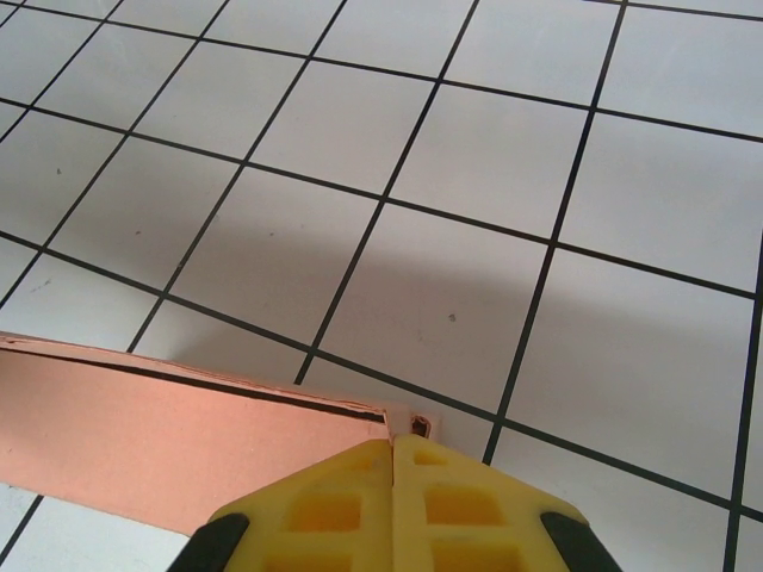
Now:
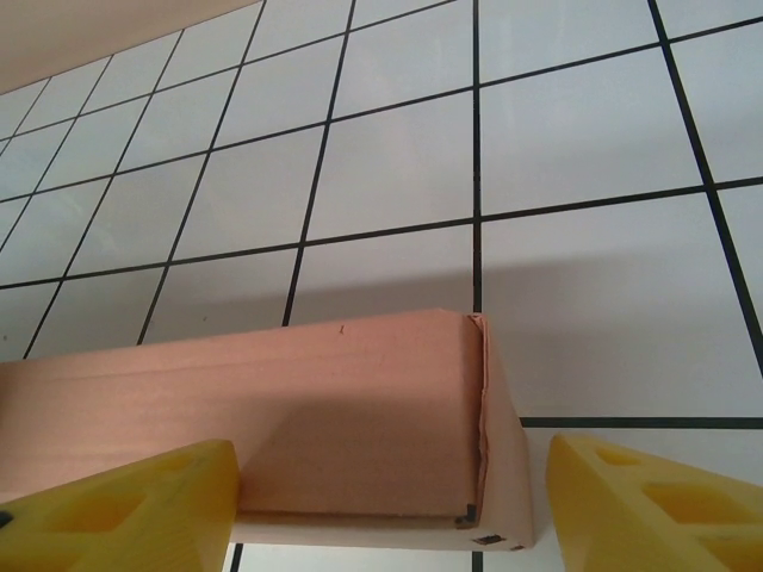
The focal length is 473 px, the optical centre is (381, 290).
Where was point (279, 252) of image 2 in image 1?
[358, 197]
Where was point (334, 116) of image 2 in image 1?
[446, 77]
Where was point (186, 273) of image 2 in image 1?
[258, 179]
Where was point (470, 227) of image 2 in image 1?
[543, 248]
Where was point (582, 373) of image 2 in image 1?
[594, 414]
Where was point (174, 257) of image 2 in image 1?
[251, 159]
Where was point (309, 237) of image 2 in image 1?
[392, 194]
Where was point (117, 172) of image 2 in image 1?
[204, 37]
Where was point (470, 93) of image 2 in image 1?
[584, 114]
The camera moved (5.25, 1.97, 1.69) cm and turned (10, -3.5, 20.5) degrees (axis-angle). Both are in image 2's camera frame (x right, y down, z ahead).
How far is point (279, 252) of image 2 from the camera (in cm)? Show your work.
In image 1: (358, 197)
Lens distortion: small
Corrected for the turn = (358, 197) rotated by (-10, 3.5, -20.5) degrees = (371, 288)
Parallax in x = 371 − 279 = 92 px
Pixels from centre = 371 − 381 = -10 px
Depth = (focal length × move right − pixels from centre × move ahead) ÷ parallax = (473 × 5.25 − (-10) × 1.69) ÷ 92 = (2483.25 − (-16.9)) ÷ 92 = 2500.15 ÷ 92 = 27.2 cm
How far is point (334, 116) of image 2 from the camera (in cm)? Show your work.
In image 1: (446, 77)
Lens distortion: small
Corrected for the turn = (446, 77) rotated by (-10, 3.5, -20.5) degrees = (410, 154)
Parallax in x = 410 − 334 = 76 px
Pixels from centre = 410 − 381 = 29 px
Depth = (focal length × move right − pixels from centre × move ahead) ÷ parallax = (473 × 5.25 − 29 × 1.69) ÷ 76 = (2483.25 − 49.01) ÷ 76 = 2434.24 ÷ 76 = 32.0 cm
